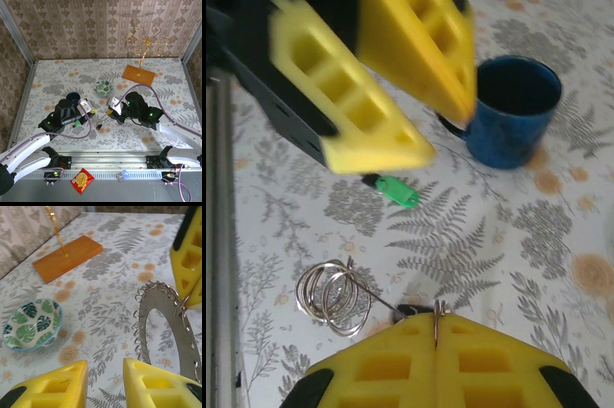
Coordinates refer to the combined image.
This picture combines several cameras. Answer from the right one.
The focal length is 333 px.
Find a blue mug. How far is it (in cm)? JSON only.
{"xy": [510, 115], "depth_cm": 29.2}
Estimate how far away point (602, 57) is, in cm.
48.4
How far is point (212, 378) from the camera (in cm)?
25.8
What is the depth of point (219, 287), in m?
0.296
